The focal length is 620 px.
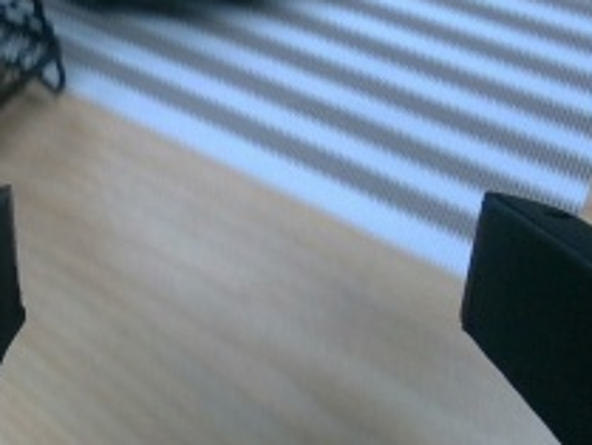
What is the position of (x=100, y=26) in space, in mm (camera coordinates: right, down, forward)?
(-93, -93, 279)

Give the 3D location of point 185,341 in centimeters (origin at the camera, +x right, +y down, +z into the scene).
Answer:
(-3.7, 4.0, 20.4)

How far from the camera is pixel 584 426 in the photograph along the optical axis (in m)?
0.082

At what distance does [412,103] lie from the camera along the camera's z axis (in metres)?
0.263

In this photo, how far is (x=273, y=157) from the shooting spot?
0.804 feet

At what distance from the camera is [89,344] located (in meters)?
0.201

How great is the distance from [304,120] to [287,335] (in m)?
0.092

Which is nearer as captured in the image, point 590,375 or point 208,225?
point 590,375

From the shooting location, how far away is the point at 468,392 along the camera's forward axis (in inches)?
8.05

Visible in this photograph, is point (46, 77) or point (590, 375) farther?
point (46, 77)

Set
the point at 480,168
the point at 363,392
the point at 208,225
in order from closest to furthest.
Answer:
the point at 363,392, the point at 208,225, the point at 480,168

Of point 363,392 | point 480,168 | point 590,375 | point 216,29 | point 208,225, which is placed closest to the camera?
point 590,375

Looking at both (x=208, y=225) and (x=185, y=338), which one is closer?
(x=185, y=338)

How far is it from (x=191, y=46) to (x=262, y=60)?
1.31 inches

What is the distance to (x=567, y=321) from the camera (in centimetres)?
8.5

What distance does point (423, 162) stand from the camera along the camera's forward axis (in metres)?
0.248

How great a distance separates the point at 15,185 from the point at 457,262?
0.550 feet

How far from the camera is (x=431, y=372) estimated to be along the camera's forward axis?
0.206 m

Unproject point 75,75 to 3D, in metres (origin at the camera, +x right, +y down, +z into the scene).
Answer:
(-0.099, -0.066, 0.262)

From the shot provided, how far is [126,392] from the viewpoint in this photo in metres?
0.194

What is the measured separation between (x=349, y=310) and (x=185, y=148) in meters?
0.090

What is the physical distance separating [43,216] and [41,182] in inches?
0.63
